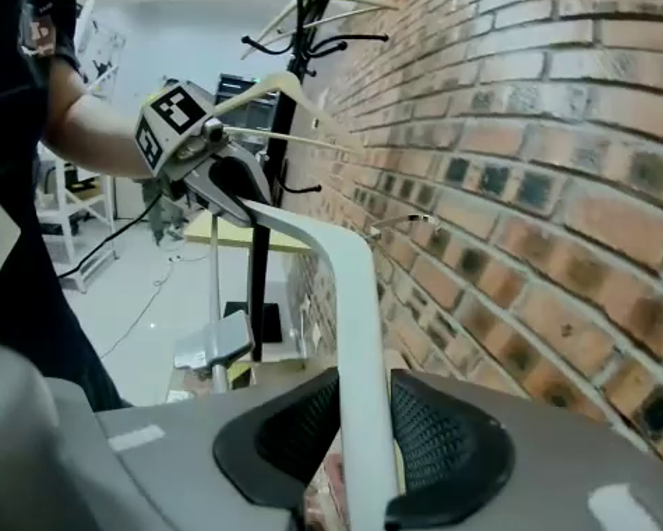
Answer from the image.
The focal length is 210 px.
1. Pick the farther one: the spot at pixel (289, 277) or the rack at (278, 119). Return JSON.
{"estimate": "spot at pixel (289, 277)"}
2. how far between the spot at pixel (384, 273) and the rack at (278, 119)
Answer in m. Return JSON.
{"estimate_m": 0.44}
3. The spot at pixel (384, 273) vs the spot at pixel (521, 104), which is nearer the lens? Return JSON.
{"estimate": "spot at pixel (521, 104)"}
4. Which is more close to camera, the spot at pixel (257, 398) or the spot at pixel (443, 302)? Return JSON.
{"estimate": "spot at pixel (257, 398)"}
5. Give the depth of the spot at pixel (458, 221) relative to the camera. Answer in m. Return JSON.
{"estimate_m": 0.29}
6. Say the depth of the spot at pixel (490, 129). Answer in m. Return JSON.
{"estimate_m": 0.22}
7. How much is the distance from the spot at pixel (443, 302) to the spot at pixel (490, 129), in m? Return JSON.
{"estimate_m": 0.28}
